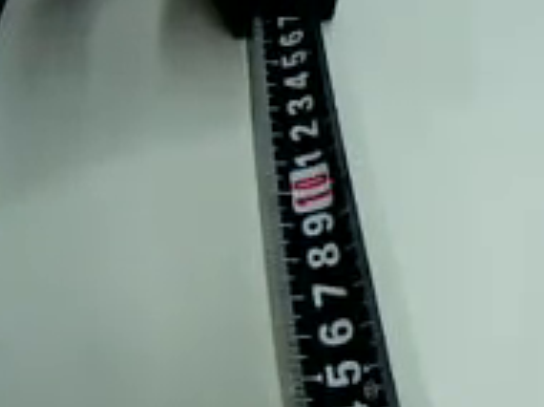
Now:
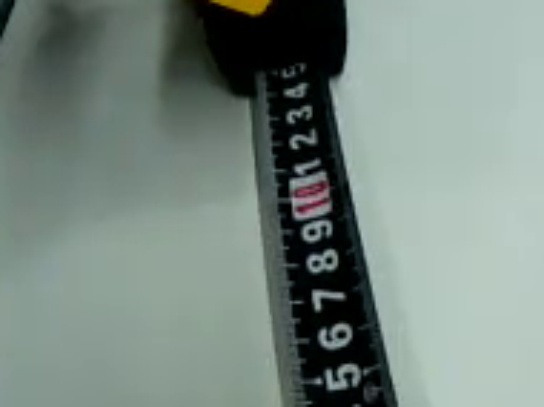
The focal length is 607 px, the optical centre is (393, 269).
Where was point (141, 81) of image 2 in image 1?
[143, 31]
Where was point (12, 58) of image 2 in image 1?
[18, 16]
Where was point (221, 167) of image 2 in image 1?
[217, 109]
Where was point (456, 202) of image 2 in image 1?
[440, 140]
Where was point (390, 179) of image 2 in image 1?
[378, 119]
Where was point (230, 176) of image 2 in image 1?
[225, 116]
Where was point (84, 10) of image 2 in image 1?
out of view
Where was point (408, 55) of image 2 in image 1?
[398, 9]
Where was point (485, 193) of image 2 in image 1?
[468, 133]
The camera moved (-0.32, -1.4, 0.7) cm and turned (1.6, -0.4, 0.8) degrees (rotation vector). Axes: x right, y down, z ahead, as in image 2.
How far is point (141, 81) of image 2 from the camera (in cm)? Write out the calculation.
In image 1: (143, 31)
Lens distortion: too large to triangulate
Depth by eye ≈ 20.0 cm
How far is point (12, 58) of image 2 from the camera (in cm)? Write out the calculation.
In image 1: (18, 16)
Lens distortion: too large to triangulate
Depth by eye ≈ 21.8 cm
